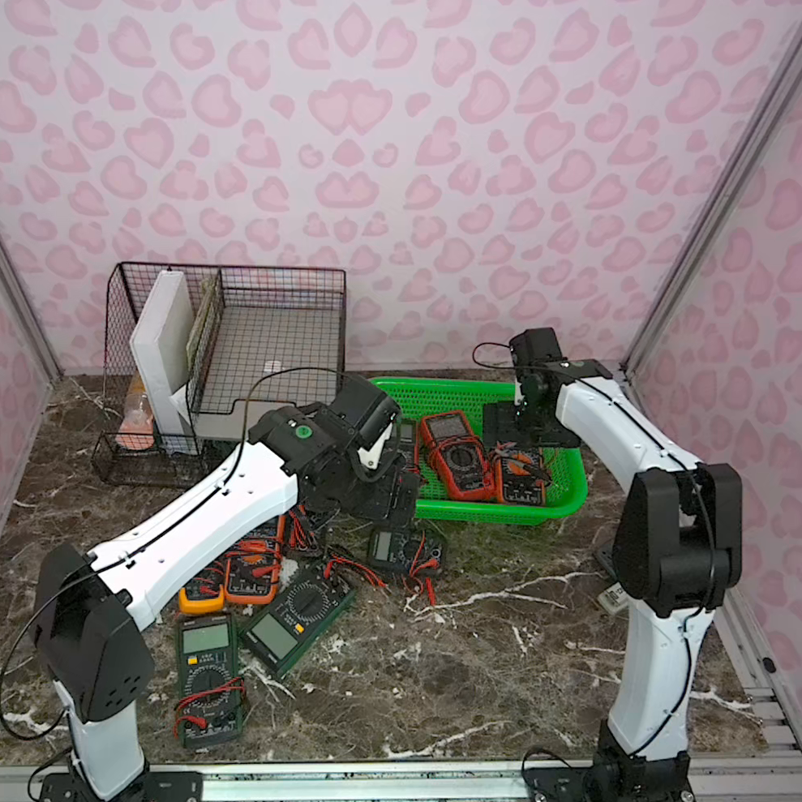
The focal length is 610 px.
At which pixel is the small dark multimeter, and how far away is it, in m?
(413, 551), 0.924 m
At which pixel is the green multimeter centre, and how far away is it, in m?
(305, 606), 0.887 m
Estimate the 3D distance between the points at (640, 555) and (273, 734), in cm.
52.0
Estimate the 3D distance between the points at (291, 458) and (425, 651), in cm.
48.1
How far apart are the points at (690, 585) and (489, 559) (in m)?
0.414
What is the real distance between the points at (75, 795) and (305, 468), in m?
0.554
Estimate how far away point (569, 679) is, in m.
0.846
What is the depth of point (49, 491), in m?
1.056
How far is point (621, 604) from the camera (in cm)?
89.6
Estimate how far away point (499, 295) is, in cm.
114.4
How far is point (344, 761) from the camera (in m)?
0.788
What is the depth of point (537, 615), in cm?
90.3
